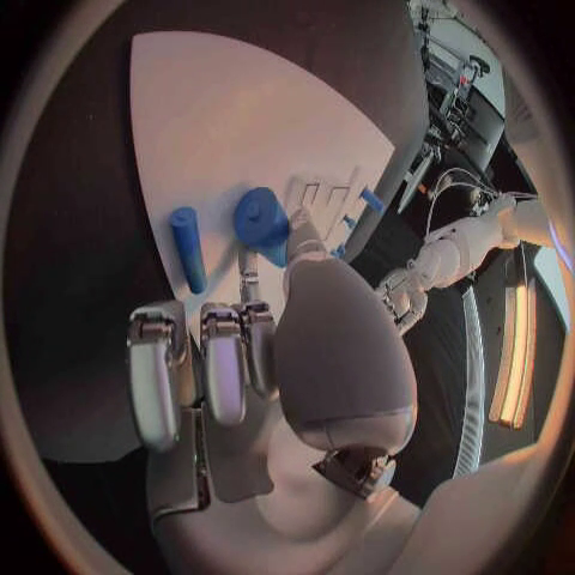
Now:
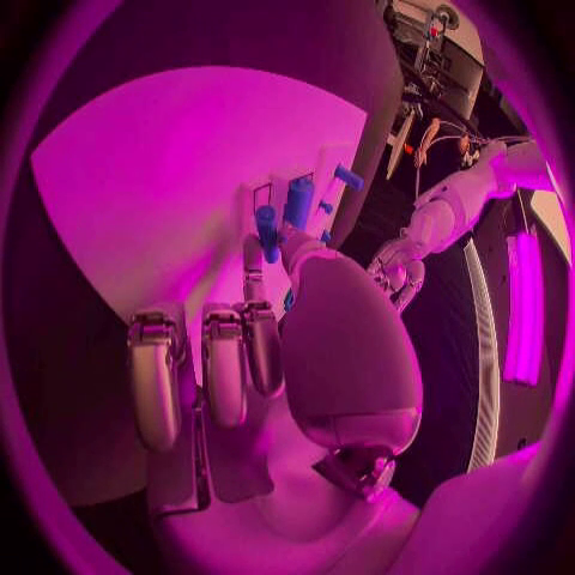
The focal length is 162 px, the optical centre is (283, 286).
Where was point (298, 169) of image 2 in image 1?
[336, 179]
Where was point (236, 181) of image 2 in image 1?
[291, 169]
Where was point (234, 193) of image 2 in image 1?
[287, 179]
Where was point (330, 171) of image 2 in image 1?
[357, 189]
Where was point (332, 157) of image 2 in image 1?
[362, 177]
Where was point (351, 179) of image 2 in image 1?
[374, 201]
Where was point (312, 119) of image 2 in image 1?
[354, 138]
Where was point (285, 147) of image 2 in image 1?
[331, 156]
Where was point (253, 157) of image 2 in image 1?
[308, 154]
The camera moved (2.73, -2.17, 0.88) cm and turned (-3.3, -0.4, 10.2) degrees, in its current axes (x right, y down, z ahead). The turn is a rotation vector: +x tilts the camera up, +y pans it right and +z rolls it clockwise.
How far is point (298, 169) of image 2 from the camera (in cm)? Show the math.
In image 1: (336, 179)
Lens distortion: too large to triangulate
Estimated depth ≈ 15.5 cm
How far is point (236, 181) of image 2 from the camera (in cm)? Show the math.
In image 1: (291, 169)
Lens distortion: too large to triangulate
Estimated depth ≈ 10.6 cm
